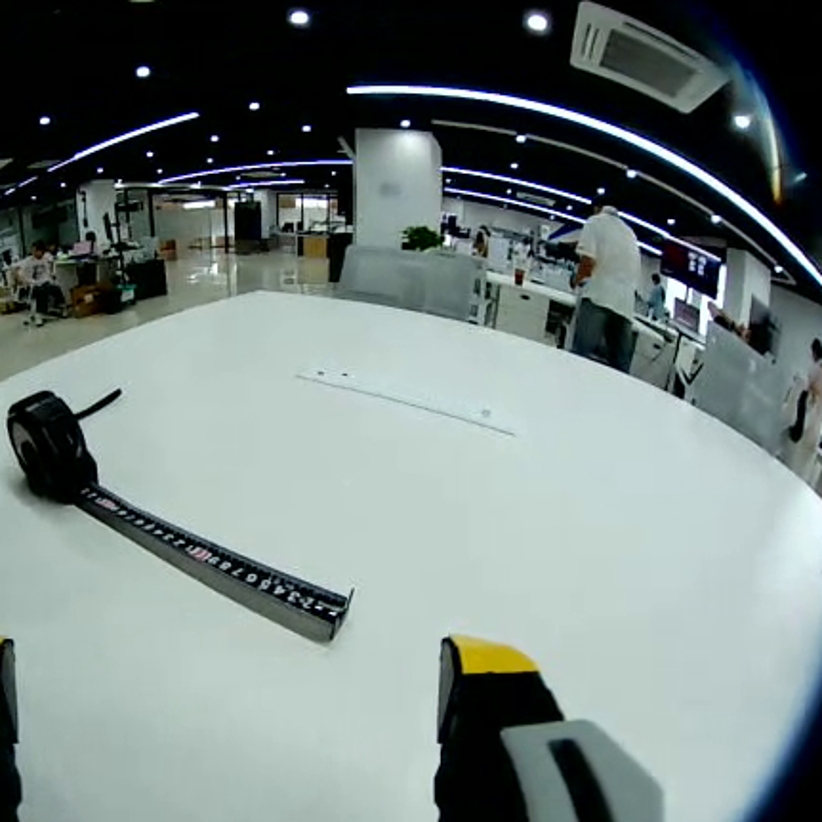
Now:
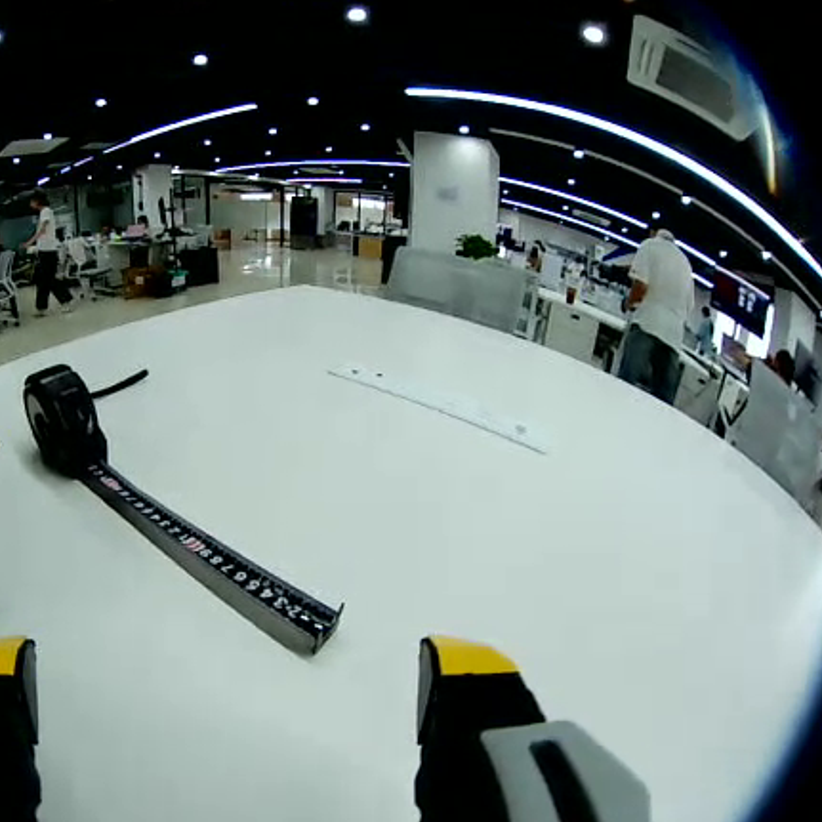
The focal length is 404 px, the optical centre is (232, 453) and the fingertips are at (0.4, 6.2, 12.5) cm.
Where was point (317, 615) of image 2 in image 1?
[329, 603]
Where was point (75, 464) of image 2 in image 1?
[66, 488]
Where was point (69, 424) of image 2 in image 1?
[59, 449]
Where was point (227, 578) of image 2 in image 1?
[239, 581]
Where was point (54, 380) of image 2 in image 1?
[40, 407]
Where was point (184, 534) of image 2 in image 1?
[189, 546]
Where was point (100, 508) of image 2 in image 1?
[97, 528]
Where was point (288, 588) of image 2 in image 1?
[299, 582]
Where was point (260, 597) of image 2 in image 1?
[274, 594]
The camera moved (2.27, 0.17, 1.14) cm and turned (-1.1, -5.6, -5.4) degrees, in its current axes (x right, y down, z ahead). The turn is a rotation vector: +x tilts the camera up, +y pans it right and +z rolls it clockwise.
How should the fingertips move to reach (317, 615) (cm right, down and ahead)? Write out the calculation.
Same point in image 1: (329, 603)
Lens distortion: small
With the camera's turn undone = (329, 603) rotated by (1.1, 5.6, 5.4) degrees = (356, 609)
Disparity in x = 356 - 317 = 39 px
Pixels from centre = 356 - 232 = 124 px
Depth = (focal length * move right - pixels from centre * move ahead) / disparity = (404 * 2.27 - 124 * 1.14) / 39 = (917.08 - 141.36) / 39 = 775.72 / 39 = 19.9 cm
Right of the camera ~ 4.5 cm
Down from the camera ~ 8.6 cm
Offset = (right, down, depth) - fingertips = (4.5, 8.6, 19.9) - (0.4, 6.2, 12.5) = (4.1, 2.4, 7.4) cm
Between the fingers? no
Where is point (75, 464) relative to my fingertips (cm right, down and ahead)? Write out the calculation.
Same point in image 1: (66, 488)
Lens distortion: small
With the camera's turn undone = (66, 488) rotated by (1.1, 5.6, 5.4) degrees = (109, 466)
Disparity in x = 109 - 75 = 34 px
Pixels from centre = 109 - 232 = -123 px
Depth = (focal length * move right - pixels from centre * move ahead) / disparity = (404 * 2.27 - (-123) * 1.14) / 34 = (917.08 - (-140.22)) / 34 = 1057.3 / 34 = 31.1 cm
Right of the camera ~ -12.8 cm
Down from the camera ~ 0.9 cm
Offset = (right, down, depth) - fingertips = (-12.8, 0.9, 31.1) - (0.4, 6.2, 12.5) = (-13.2, -5.3, 18.6) cm
Between the fingers? no
